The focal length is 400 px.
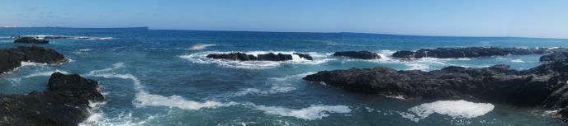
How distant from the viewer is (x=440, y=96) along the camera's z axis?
23.4m

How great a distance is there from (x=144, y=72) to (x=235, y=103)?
593 inches

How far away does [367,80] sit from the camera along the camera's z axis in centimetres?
2603

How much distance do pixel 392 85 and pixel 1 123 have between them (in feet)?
65.8

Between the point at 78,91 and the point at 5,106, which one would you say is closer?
the point at 5,106

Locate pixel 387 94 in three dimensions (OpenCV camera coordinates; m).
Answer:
(6.27, 1.90, 24.18)

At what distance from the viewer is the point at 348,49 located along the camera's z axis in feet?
262

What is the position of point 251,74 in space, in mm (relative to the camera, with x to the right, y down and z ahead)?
(-2732, 962, 33064)

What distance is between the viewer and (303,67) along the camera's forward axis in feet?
133

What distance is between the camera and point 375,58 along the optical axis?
5292 centimetres

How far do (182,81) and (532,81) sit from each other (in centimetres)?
2200

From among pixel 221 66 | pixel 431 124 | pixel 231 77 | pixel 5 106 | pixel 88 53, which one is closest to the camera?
pixel 5 106

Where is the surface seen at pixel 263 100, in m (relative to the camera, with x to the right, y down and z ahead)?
(-1.14, 2.12, 22.15)

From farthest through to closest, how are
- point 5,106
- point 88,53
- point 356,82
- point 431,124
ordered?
point 88,53 > point 356,82 > point 431,124 > point 5,106

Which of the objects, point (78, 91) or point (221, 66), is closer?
point (78, 91)

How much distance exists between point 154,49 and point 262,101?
4593 centimetres

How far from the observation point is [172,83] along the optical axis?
27394mm

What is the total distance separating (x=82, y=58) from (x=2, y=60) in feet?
47.3

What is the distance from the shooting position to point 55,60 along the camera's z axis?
3753cm

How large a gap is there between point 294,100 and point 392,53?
42179mm

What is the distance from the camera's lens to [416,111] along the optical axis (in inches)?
796

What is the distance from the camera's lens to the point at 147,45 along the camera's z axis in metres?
72.3

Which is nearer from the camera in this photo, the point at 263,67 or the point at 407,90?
the point at 407,90
